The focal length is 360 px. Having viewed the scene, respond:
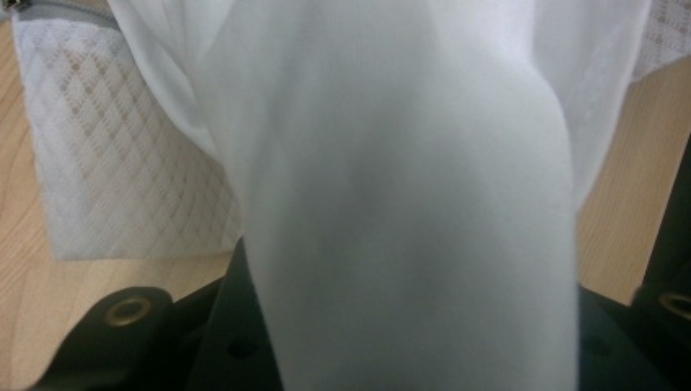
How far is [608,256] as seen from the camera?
0.592ft

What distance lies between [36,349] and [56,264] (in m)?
0.034

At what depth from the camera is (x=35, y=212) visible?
153 mm

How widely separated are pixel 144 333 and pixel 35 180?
0.461 feet

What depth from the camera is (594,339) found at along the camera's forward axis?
0.193 ft

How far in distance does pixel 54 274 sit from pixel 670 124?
0.319 meters

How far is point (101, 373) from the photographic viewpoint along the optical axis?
0.176 ft

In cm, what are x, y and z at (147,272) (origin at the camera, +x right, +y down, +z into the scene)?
(-8.7, 3.4, 15.4)

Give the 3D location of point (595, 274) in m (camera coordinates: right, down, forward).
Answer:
(0.127, 0.040, 0.178)

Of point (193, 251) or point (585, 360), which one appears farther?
point (193, 251)

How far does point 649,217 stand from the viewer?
0.186 m

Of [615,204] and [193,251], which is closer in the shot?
[193,251]

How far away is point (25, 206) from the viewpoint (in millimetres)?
153

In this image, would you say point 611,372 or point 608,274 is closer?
point 611,372

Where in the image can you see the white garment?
[408, 212]

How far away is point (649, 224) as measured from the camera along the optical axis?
0.610 feet

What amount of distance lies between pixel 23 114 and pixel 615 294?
29.6 cm

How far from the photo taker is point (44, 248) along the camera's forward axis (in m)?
0.151
